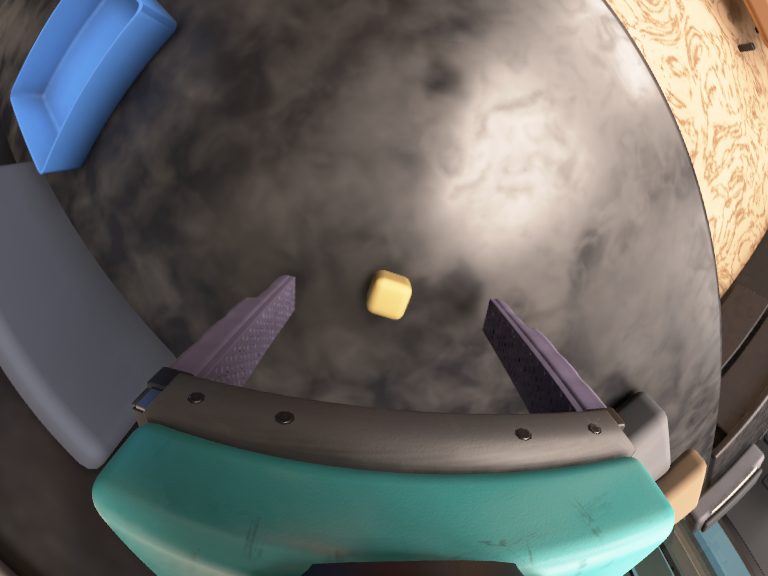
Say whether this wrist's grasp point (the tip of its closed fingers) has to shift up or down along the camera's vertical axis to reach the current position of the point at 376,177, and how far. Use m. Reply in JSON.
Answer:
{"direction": "up", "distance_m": 0.083}

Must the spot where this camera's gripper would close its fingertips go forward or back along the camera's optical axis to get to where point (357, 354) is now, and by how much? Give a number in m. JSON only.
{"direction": "forward", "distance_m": 0.037}

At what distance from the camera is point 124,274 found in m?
0.221

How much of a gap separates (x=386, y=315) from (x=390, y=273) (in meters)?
0.029

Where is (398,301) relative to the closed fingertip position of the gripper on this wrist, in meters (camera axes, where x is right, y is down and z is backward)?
(0.004, -0.002, 0.007)

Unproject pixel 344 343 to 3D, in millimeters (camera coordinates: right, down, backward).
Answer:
(-30, 43, -242)

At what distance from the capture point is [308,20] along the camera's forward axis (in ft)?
0.521

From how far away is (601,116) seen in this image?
0.179 m

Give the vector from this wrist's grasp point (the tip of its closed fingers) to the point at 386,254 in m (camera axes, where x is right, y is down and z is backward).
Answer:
(-0.003, -0.034, -0.010)

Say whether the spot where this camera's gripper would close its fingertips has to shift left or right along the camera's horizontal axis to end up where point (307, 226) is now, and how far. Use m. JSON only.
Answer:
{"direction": "left", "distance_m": 0.057}

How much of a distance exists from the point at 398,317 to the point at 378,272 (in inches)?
1.29

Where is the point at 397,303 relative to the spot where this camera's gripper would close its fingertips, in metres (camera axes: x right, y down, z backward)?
(0.003, -0.001, 0.006)

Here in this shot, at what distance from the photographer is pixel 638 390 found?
0.270 m

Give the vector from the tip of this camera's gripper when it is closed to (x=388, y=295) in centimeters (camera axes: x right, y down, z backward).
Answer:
(-0.2, -0.6, 0.8)

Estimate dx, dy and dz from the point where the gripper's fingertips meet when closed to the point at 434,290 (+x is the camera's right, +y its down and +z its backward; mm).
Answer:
(31, -9, -19)

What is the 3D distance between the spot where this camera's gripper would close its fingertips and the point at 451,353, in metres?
0.074

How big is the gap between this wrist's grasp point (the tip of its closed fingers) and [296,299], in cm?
7.3

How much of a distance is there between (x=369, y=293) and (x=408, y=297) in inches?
0.99

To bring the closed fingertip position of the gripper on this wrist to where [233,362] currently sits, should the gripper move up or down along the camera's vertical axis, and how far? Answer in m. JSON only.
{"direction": "down", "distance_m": 0.019}

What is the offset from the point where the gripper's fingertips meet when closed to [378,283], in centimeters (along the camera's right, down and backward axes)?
(-0.9, -1.4, 0.9)
